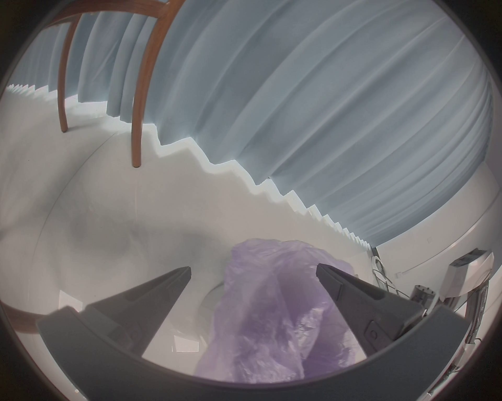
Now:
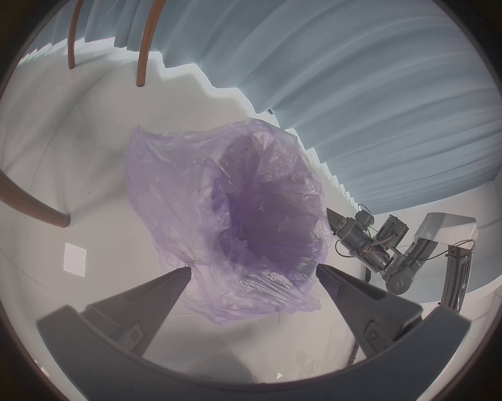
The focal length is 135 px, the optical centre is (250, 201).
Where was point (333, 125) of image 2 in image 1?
[331, 181]
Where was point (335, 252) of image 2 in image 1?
hidden
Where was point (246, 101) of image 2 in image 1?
[245, 172]
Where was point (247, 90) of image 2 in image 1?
[245, 162]
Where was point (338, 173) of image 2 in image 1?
[341, 219]
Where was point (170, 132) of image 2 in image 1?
[172, 224]
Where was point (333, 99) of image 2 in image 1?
[329, 160]
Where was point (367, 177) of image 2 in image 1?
[368, 215]
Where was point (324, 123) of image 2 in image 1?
[322, 181]
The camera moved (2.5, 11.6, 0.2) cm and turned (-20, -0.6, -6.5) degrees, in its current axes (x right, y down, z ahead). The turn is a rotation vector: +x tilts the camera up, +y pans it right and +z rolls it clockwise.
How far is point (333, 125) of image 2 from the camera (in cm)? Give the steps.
Same point in image 1: (331, 181)
Lens distortion: too large to triangulate
Depth ≈ 55.6 cm
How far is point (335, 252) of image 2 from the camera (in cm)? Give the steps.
Same point in image 1: hidden, so can't triangulate
Depth ≈ 82.2 cm
